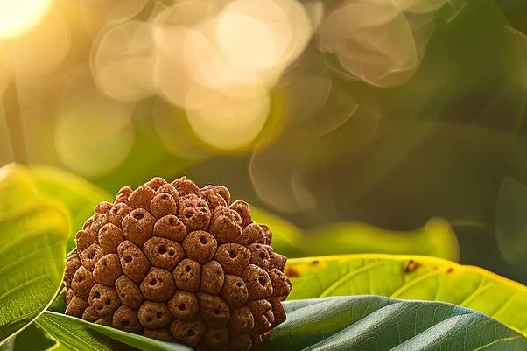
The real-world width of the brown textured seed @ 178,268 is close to 4.6 centimetres.
